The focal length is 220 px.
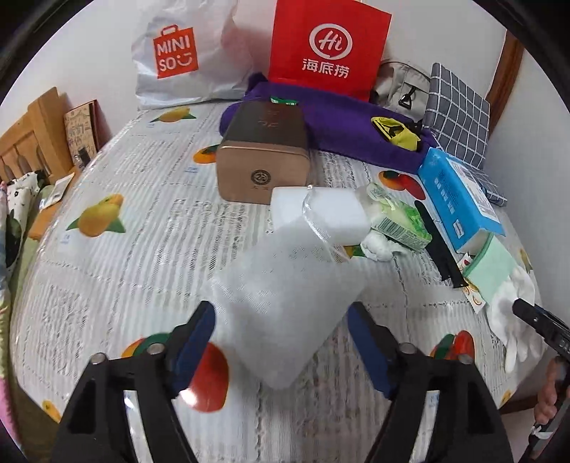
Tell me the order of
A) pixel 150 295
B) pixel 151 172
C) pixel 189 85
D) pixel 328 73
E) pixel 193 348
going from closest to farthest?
1. pixel 193 348
2. pixel 150 295
3. pixel 151 172
4. pixel 189 85
5. pixel 328 73

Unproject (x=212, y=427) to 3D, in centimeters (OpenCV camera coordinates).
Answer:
(-4.6, 11.9, 10.2)

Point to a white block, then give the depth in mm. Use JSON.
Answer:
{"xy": [321, 214], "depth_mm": 168}

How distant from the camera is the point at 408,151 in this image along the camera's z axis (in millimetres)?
269

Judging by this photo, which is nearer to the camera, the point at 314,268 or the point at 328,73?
the point at 314,268

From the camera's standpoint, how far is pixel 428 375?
5.4 centimetres

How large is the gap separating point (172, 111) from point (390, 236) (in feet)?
1.350

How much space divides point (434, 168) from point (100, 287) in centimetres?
42.3

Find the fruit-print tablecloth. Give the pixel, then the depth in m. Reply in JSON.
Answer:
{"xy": [125, 271], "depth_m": 0.152}

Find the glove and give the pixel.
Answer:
(502, 315)

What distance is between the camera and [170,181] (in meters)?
0.215

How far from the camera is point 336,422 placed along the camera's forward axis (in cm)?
11.3

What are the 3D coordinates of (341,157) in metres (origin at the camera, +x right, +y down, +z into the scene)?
(0.084, -0.125, 0.280)

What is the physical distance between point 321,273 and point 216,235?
95 millimetres

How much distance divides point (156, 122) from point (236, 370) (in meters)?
0.393

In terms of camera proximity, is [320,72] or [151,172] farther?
[320,72]

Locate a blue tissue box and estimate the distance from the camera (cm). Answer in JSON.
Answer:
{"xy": [460, 199], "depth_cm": 20.3}

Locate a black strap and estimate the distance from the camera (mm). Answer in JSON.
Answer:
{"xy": [442, 246], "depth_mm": 213}

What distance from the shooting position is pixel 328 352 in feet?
0.466

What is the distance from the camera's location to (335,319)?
156 millimetres

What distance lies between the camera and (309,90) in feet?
1.197

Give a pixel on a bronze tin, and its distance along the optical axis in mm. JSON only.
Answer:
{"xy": [264, 157], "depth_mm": 168}

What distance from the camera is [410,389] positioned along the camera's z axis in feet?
0.164
